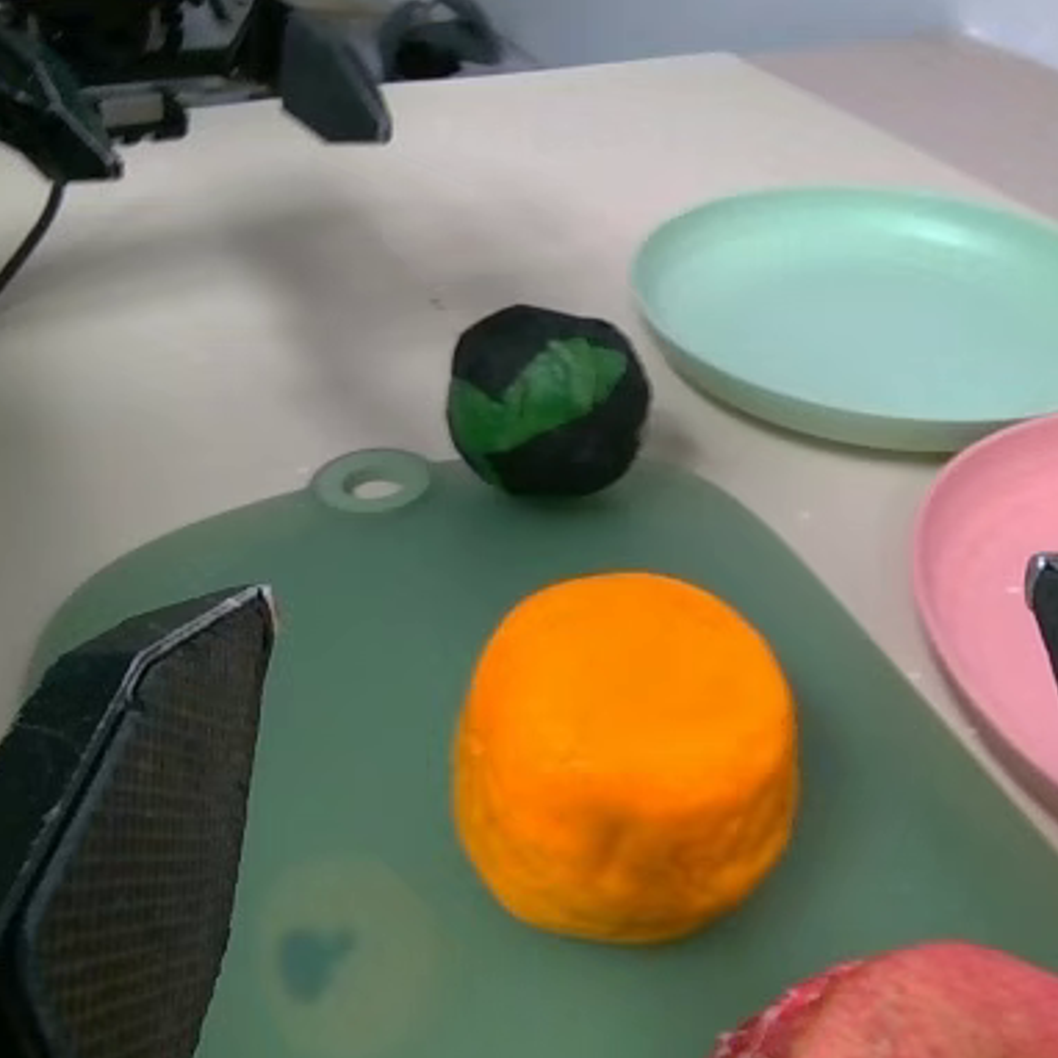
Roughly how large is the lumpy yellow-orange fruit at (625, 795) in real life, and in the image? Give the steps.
Real size ~ 7.3 cm
Endpoints: (625, 574), (625, 943)
Size in pixels = 943 - 574 = 369 px
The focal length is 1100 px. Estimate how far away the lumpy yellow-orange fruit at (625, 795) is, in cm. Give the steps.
Depth = focal length * real size / size in pixels = 1100 * 7.3 / 369 = 21.8 cm
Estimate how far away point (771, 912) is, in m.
0.221
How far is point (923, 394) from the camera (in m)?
0.387
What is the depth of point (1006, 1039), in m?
0.147
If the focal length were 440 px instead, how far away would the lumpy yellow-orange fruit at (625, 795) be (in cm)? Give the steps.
Depth = focal length * real size / size in pixels = 440 * 7.3 / 369 = 8.7 cm
